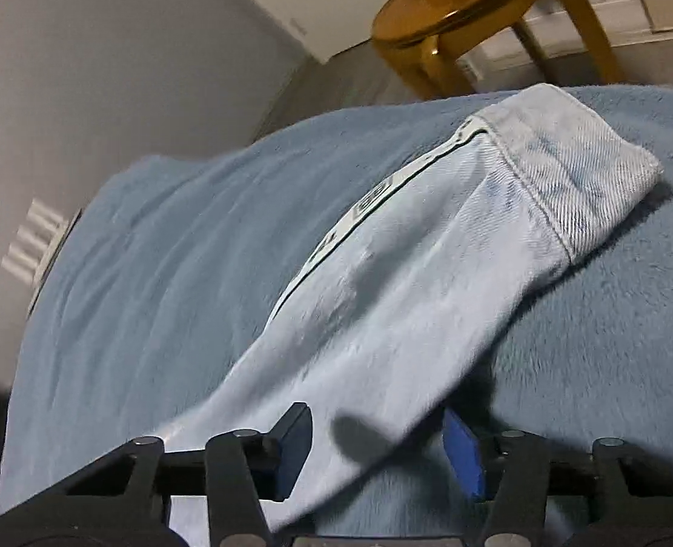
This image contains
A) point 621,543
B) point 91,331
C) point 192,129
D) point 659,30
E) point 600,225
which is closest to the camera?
point 621,543

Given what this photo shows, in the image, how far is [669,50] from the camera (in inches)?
39.33

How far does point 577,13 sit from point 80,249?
3.261ft

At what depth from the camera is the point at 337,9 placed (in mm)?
2056

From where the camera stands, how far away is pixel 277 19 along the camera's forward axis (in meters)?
2.24

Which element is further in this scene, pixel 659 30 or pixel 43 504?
pixel 659 30

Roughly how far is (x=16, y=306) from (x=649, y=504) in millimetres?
1883

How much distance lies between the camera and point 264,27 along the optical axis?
227.7cm

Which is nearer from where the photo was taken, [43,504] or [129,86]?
[43,504]

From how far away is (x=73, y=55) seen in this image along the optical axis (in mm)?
1559

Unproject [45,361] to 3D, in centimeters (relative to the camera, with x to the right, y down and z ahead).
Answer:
(-43.3, 12.1, 56.0)

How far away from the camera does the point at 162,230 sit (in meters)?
0.43

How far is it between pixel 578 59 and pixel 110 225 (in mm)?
1455

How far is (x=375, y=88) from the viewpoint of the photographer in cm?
184.0

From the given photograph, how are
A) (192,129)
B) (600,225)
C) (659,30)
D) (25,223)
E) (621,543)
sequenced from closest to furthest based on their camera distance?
(621,543)
(600,225)
(659,30)
(25,223)
(192,129)

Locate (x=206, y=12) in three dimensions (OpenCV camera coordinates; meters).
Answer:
(-0.701, -1.362, 2.013)

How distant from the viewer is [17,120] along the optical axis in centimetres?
141.4

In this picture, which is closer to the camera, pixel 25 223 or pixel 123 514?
pixel 123 514

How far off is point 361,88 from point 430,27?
1.28 metres

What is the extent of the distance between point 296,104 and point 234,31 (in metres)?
0.54

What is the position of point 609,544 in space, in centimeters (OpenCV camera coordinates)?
(3.8, 3.8, 4.6)

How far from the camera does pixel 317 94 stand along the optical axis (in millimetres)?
2180

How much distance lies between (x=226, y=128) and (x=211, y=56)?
404mm
